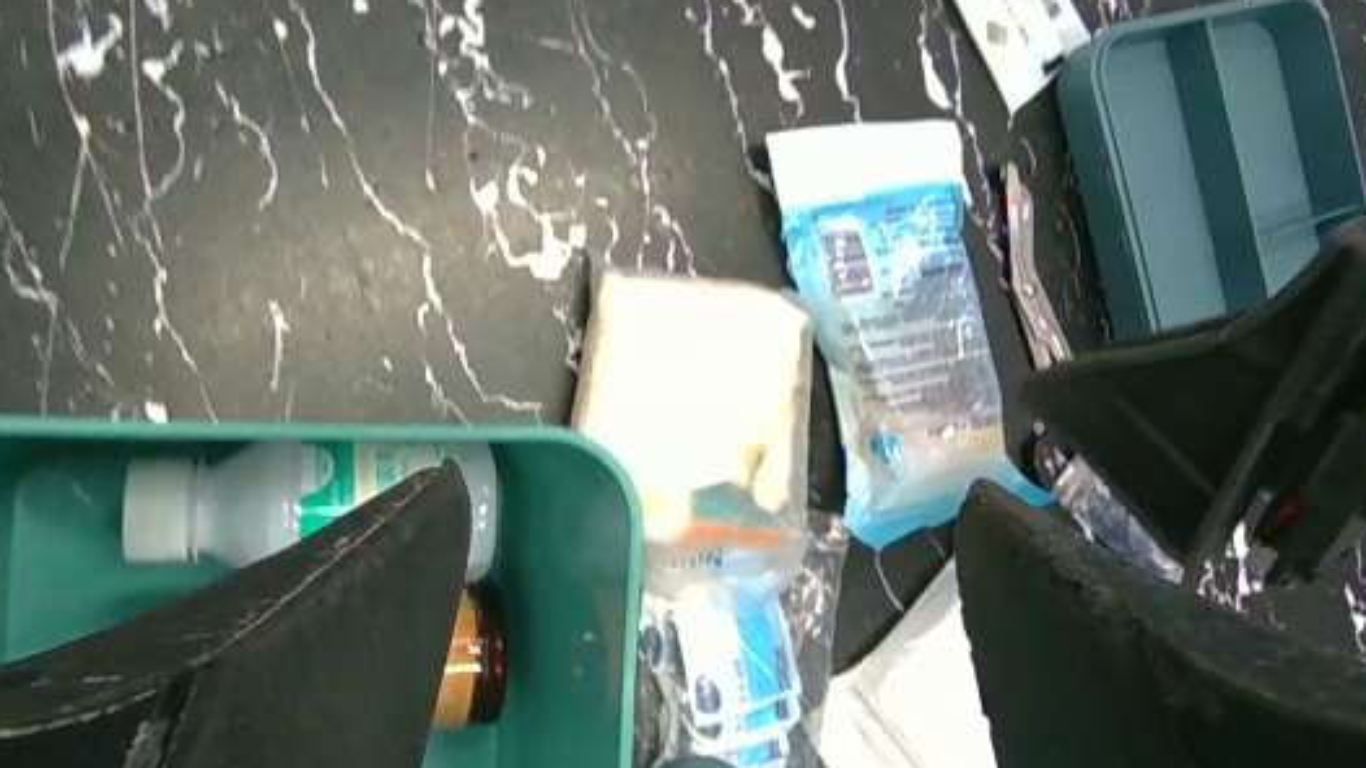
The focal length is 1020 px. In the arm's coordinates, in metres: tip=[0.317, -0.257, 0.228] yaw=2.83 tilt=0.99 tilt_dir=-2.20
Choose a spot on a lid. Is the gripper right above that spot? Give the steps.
Lid: pixel (157, 515)
Spot straight below the gripper: (515, 462)
Gap right in the image: about -0.084 m
Gap up in the image: about -0.016 m
Image right, in the arm's axes = (cos(yaw), sin(yaw)) = (cos(2.83), sin(2.83)) = (-0.952, 0.307)
Image up, in the arm's axes = (-sin(yaw), cos(yaw)) = (-0.307, -0.952)
Move = gap right * image right + gap up * image up = -0.084 * (-0.952, 0.307) + (-0.016) * (-0.307, -0.952) = (0.085, -0.011) m
New position = tip + move = (0.317, -0.257) + (0.085, -0.011) = (0.402, -0.268) m
Length of the move = sqrt(0.085^2 + (-0.011)^2) = 0.086 m
Lined up (within 0.02 m)? 0.086 >= 0.02, so no
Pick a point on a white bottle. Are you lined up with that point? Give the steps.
White bottle: pixel (245, 509)
Spot straight below the gripper: (515, 462)
Gap right in the image: about -0.061 m
Gap up in the image: about -0.015 m
Image right, in the arm's axes = (cos(yaw), sin(yaw)) = (cos(2.83), sin(2.83)) = (-0.952, 0.307)
Image up, in the arm's axes = (-sin(yaw), cos(yaw)) = (-0.307, -0.952)
Move = gap right * image right + gap up * image up = -0.061 * (-0.952, 0.307) + (-0.015) * (-0.307, -0.952) = (0.063, -0.004) m
New position = tip + move = (0.317, -0.257) + (0.063, -0.004) = (0.380, -0.261) m
Length of the move = sqrt(0.063^2 + (-0.004)^2) = 0.063 m
Lined up (within 0.02 m)? 0.063 >= 0.02, so no
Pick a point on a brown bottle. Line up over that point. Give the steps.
Brown bottle: pixel (473, 670)
Spot straight below the gripper: (515, 462)
Gap right in the image: about 0.000 m
Gap up in the image: about -0.063 m
Image right, in the arm's axes = (cos(yaw), sin(yaw)) = (cos(2.83), sin(2.83)) = (-0.952, 0.307)
Image up, in the arm's axes = (-sin(yaw), cos(yaw)) = (-0.307, -0.952)
Move = gap right * image right + gap up * image up = 0.000 * (-0.952, 0.307) + (-0.063) * (-0.307, -0.952) = (0.019, 0.060) m
New position = tip + move = (0.317, -0.257) + (0.019, 0.060) = (0.336, -0.197) m
Length of the move = sqrt(0.019^2 + 0.060^2) = 0.063 m
Lined up to begin with (within 0.02 m)? 0.063 >= 0.02, so no
